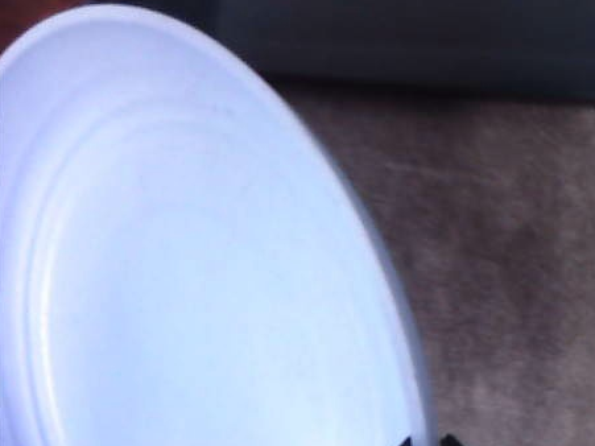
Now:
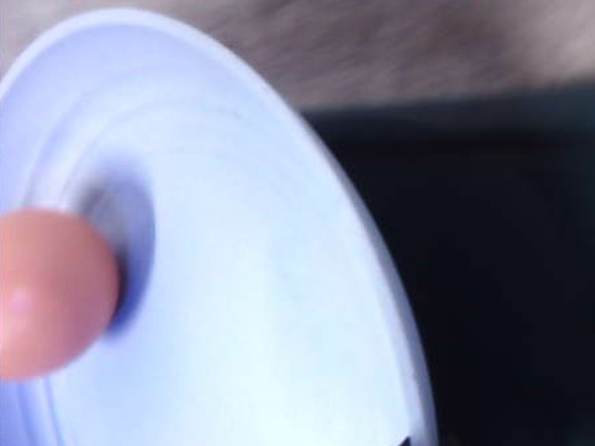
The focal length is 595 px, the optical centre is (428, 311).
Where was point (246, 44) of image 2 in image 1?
out of view
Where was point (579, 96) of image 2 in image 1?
out of view
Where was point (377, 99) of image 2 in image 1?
out of view
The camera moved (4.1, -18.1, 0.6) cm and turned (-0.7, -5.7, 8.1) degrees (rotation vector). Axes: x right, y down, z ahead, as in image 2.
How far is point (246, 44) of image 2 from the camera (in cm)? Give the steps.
Same point in image 1: out of view, so can't triangulate
Depth ≈ 18.3 cm
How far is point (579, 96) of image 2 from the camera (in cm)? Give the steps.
Same point in image 1: out of view, so can't triangulate
Depth ≈ 12.1 cm
